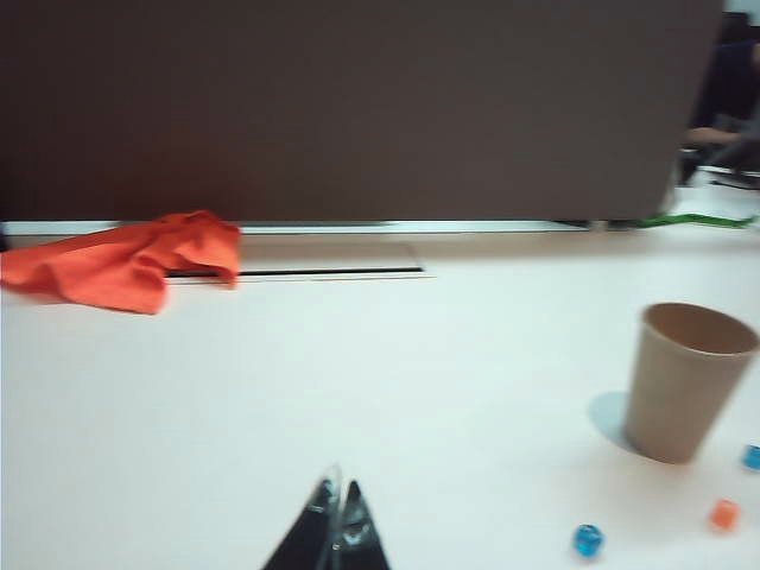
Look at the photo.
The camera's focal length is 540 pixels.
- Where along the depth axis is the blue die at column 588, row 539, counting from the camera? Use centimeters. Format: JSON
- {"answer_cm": 29.3}
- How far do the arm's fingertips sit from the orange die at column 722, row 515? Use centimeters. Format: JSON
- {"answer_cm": 31.8}
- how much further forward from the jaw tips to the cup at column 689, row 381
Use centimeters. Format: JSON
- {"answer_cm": 20.2}
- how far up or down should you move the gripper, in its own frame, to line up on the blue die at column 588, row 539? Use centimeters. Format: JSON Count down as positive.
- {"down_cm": 18.2}
